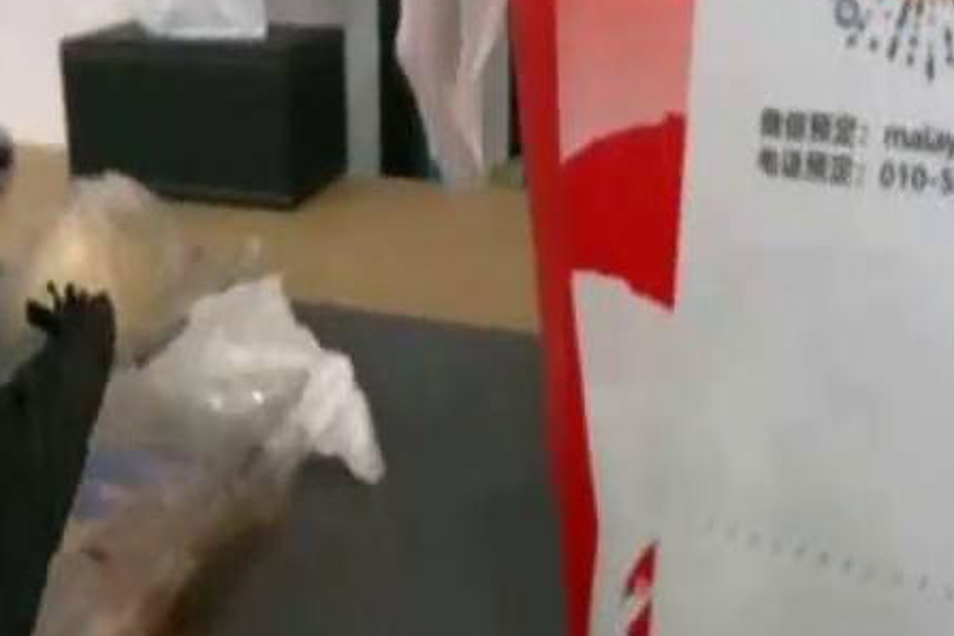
(1) what is distance of the black tissue box near <218, 120> to the camera
Report lengths in centimeters. Leave out the unit.
Solution: 81.6
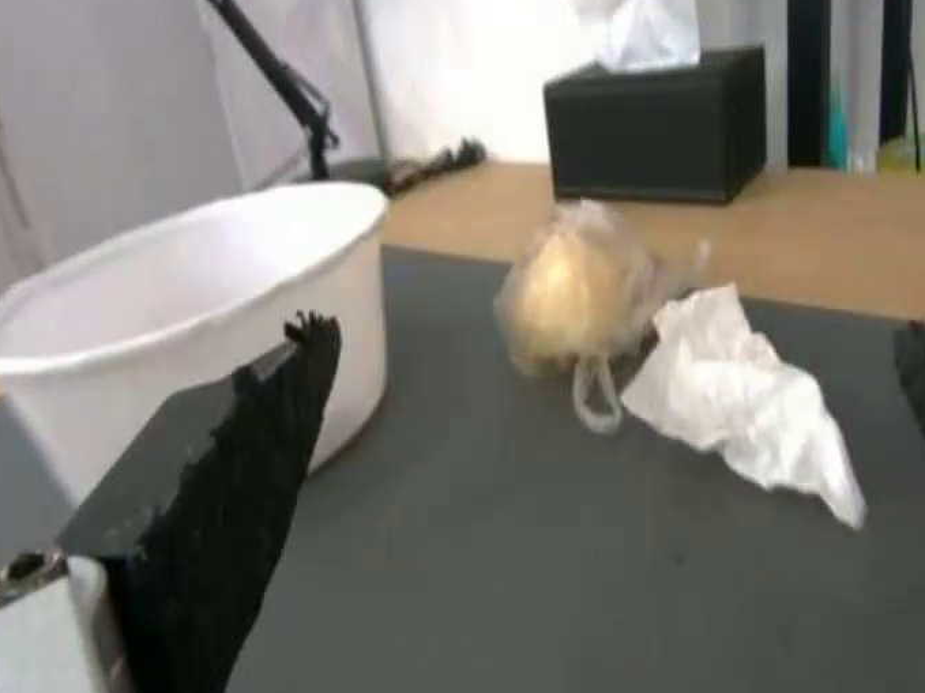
(2) what is distance of the black tissue box near <679, 135> to the camera
Report lengths in centimeters. Leave out the unit.
Solution: 63.9
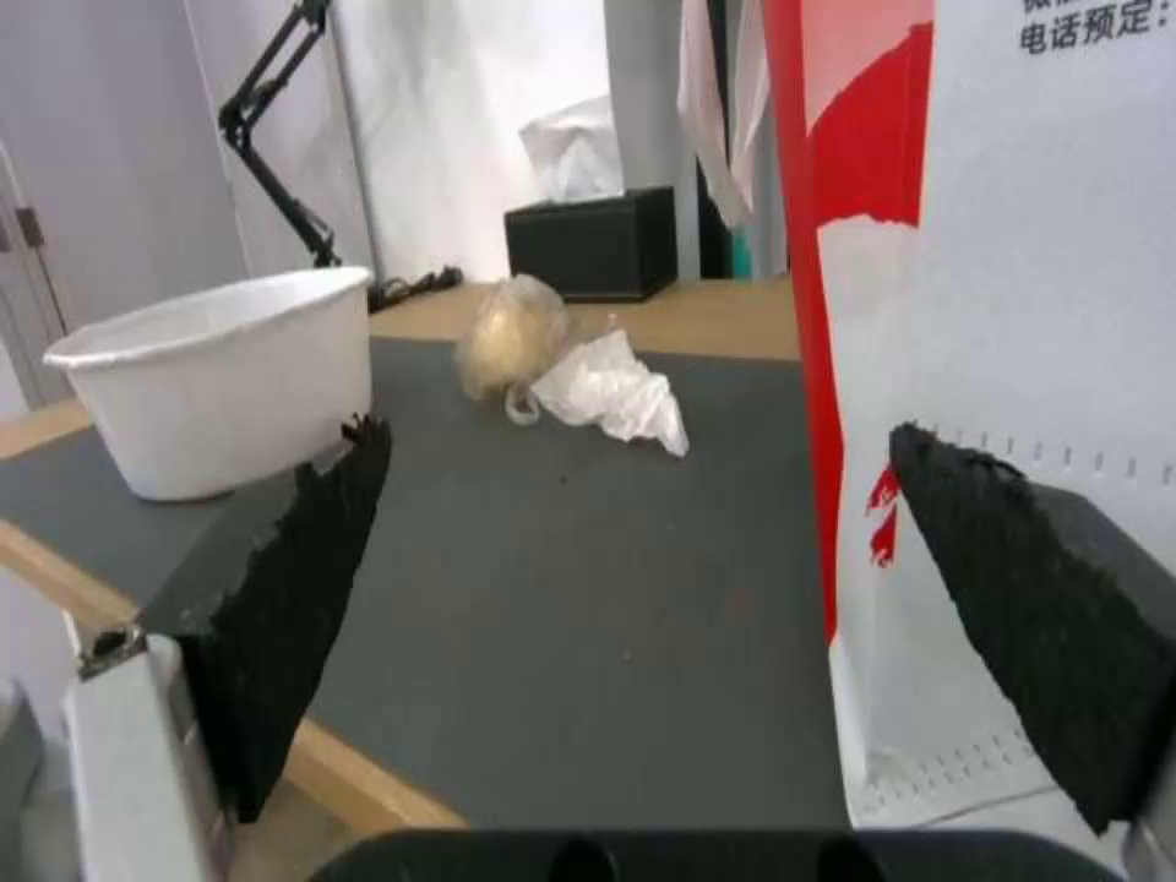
(3) what is distance of the white bowl near <210, 390> to the camera
Report lengths in centimeters. Leave out the unit.
Solution: 39.5
